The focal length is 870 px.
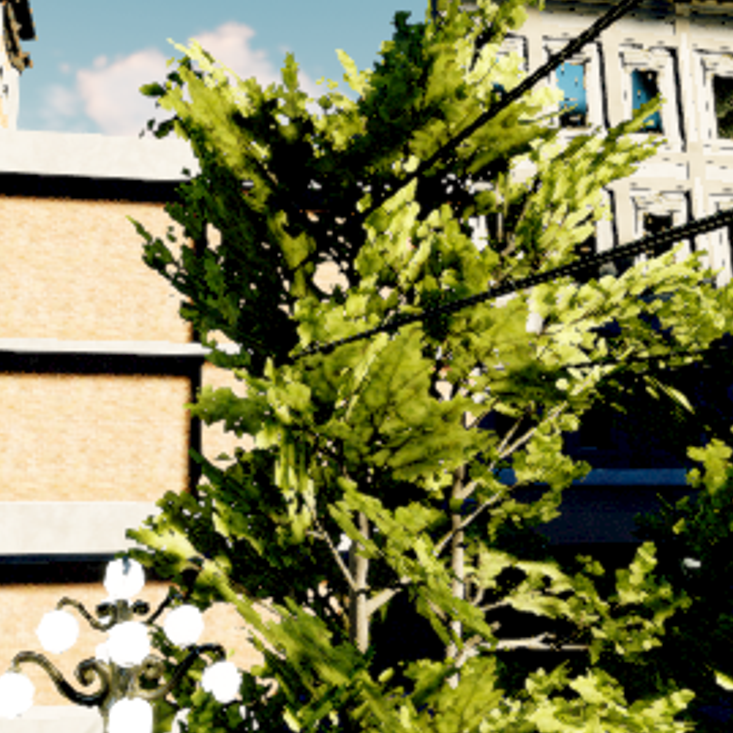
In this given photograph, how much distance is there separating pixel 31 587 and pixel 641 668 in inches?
348

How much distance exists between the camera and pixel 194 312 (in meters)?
6.98

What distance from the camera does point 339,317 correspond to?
5.72m

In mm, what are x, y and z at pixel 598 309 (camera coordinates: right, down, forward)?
(1656, -466, 6638)

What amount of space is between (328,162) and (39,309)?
8.19 meters

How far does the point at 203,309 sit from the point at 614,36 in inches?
542

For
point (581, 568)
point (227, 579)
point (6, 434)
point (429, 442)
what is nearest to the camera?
point (429, 442)

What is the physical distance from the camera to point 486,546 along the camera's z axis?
864 centimetres

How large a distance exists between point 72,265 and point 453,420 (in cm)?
911

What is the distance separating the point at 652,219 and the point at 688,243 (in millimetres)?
843

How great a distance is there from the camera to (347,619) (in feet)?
23.5

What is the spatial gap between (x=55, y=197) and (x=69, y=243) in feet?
2.60

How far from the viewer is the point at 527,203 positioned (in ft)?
23.5

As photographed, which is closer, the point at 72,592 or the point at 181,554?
the point at 181,554

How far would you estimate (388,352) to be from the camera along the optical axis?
570 cm

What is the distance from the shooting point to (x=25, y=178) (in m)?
13.1

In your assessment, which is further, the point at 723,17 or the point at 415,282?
the point at 723,17

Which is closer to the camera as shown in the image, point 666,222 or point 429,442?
point 429,442

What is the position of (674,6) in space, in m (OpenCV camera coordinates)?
(6.21, -7.38, 17.68)

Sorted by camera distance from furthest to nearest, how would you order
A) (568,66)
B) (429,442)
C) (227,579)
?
(568,66)
(227,579)
(429,442)

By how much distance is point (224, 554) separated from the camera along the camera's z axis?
6.90 meters

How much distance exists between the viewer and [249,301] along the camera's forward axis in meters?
7.07

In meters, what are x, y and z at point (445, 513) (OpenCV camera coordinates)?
(0.58, 1.10, 7.27)
